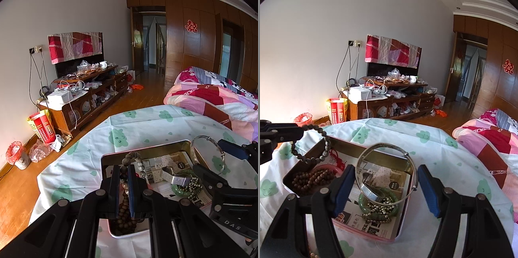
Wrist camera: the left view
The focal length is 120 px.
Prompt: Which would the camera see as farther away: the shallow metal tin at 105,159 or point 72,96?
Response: Point 72,96 is the farther one.

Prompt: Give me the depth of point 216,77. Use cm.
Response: Around 122 centimeters.

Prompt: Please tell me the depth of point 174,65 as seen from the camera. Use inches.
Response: Maybe 100 inches.

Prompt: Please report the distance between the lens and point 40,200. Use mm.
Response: Around 173 millimeters.

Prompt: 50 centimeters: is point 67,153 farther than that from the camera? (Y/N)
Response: N

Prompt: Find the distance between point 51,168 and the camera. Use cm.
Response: 24 centimeters or so.

